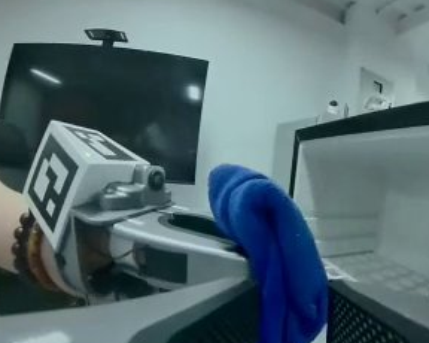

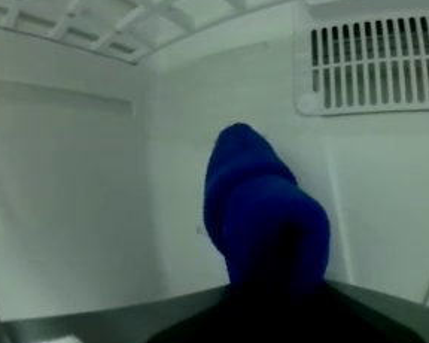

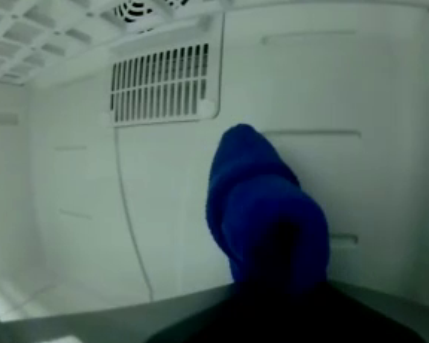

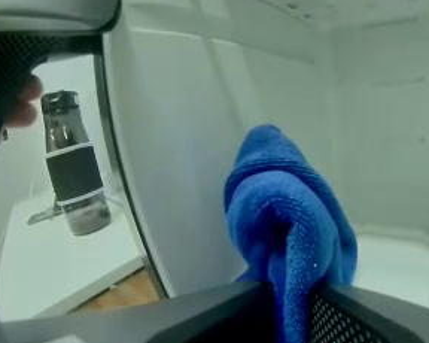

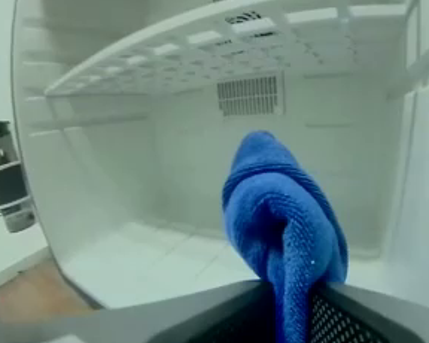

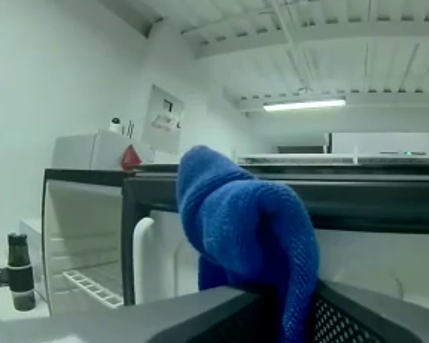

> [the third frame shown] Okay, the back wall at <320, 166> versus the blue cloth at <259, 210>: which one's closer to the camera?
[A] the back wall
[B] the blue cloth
B
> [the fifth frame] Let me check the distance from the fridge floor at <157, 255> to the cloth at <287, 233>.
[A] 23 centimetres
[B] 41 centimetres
A
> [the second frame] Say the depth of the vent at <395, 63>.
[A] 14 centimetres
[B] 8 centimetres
B
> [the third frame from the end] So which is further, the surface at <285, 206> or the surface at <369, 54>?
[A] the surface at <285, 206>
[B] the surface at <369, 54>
B
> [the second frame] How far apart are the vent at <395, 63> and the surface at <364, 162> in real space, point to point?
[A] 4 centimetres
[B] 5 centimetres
B
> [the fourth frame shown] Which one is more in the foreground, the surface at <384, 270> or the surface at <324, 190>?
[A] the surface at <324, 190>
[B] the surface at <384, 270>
A
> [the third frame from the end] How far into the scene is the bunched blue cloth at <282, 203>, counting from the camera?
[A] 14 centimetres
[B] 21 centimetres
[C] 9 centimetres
C
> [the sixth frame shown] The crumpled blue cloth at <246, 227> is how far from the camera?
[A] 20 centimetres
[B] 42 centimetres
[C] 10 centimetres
C
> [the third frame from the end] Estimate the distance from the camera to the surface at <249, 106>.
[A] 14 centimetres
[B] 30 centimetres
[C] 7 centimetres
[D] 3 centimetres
A
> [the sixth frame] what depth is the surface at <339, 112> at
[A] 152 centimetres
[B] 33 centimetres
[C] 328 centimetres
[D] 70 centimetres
C
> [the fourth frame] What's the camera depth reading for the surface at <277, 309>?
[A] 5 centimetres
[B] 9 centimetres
B
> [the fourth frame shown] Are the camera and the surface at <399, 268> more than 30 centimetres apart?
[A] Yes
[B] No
B
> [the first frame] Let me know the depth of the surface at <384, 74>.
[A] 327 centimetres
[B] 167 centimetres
B
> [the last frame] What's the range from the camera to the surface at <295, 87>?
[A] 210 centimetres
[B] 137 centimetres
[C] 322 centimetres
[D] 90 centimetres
C
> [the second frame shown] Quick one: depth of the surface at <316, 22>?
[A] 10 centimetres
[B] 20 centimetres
A
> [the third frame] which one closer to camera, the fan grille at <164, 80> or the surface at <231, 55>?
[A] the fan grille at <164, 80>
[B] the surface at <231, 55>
B
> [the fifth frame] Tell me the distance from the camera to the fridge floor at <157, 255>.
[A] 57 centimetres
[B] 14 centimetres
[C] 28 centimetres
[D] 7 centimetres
C
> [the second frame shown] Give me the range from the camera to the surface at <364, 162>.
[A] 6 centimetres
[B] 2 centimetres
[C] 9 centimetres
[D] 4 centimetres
C
